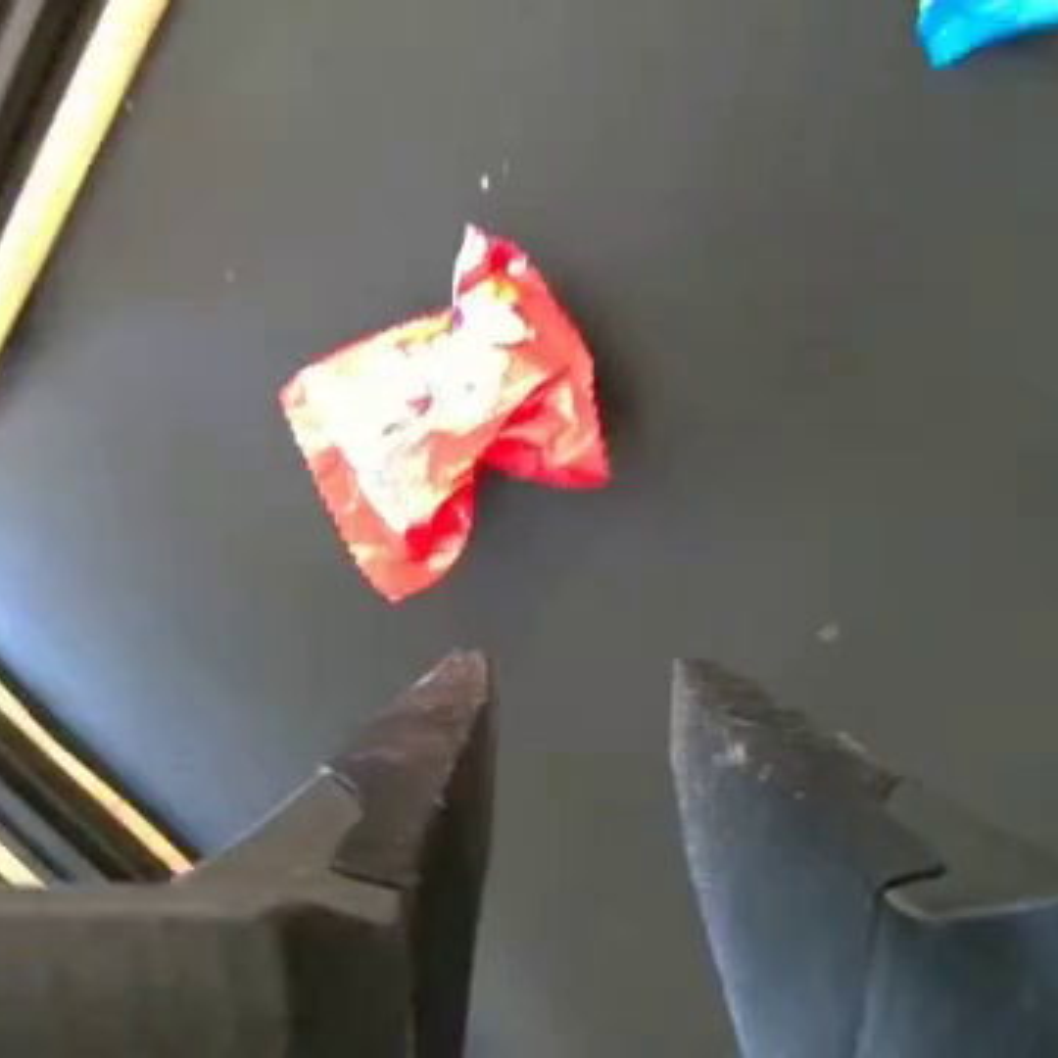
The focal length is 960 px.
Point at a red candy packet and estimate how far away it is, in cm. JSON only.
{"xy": [445, 398], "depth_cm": 21.7}
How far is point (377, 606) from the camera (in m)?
0.256
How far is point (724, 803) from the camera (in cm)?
8.6
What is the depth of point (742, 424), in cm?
21.8
